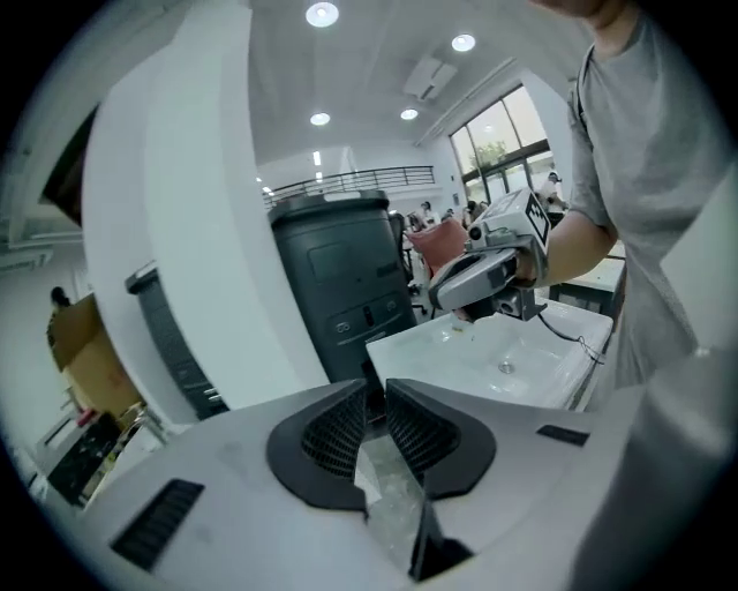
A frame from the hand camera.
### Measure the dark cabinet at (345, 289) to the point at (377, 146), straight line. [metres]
7.42 m.

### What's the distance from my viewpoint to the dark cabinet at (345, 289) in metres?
0.65 m.

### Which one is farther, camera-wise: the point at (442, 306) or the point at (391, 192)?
The point at (391, 192).

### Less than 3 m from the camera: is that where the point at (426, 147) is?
No.

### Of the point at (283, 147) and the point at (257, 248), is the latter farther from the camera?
No.

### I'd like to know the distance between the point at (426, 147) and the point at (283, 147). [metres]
5.41 m.

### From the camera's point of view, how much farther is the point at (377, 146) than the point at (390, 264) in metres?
4.72 m.

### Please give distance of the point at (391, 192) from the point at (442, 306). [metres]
7.05 m.

